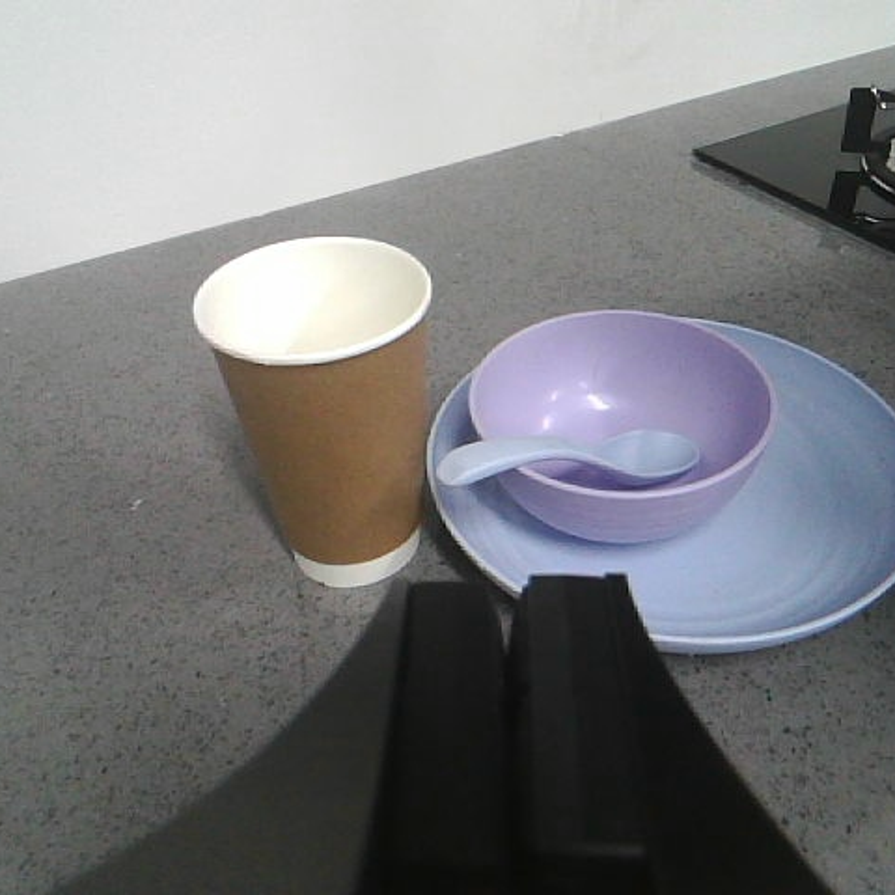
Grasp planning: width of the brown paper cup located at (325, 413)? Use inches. Close to 2.9 inches.
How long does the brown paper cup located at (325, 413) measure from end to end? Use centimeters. Best guess, 14.8 centimeters.
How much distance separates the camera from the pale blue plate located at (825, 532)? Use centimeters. It's about 41.6 centimeters away.
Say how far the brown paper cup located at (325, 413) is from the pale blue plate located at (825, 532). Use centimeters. The distance is about 23.0 centimeters.
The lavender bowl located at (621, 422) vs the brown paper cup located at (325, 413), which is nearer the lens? The brown paper cup is the nearer one.
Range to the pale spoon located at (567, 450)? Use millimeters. Looks like 389 millimeters.
